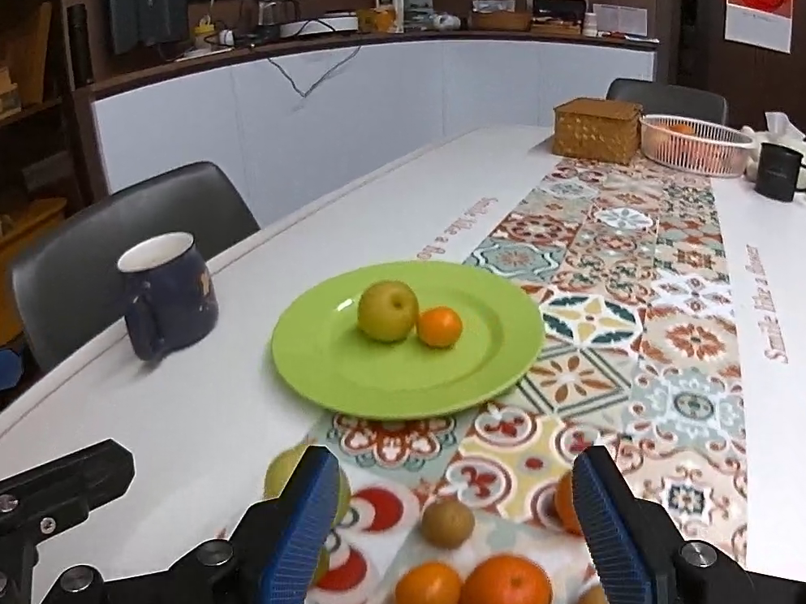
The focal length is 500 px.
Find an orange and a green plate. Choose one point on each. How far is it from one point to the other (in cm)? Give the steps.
Orange: pixel (509, 592), depth ≈ 19.7 cm
Green plate: pixel (324, 357), depth ≈ 38.6 cm
Gap across the image ≈ 15.6 cm
Depth gap = 38.6 - 19.7 = 18.9 cm
Total distance = √(gap across the image² + depth gap²) = √(15.6² + 18.9²) = 24.5 cm
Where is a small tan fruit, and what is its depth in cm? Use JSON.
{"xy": [446, 522], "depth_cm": 24.1}
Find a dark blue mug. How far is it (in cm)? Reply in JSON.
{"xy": [170, 306], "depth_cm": 38.3}
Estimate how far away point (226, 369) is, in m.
0.385
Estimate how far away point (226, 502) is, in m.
0.273
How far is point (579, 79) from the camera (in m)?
1.796
